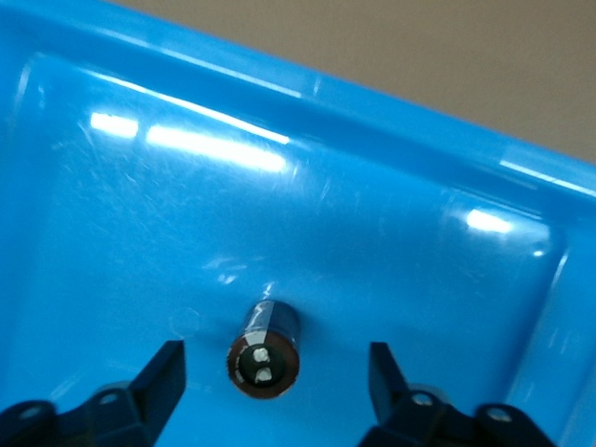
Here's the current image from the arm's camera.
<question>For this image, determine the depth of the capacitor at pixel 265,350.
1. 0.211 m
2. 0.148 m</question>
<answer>2.</answer>
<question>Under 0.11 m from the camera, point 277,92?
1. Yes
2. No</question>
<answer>2.</answer>
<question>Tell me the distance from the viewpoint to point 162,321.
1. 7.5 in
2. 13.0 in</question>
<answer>1.</answer>
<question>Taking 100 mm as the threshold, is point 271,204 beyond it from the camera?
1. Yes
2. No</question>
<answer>1.</answer>
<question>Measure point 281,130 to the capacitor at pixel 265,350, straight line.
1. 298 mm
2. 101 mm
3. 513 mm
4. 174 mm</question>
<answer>2.</answer>
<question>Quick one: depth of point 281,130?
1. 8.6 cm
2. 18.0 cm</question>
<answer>2.</answer>
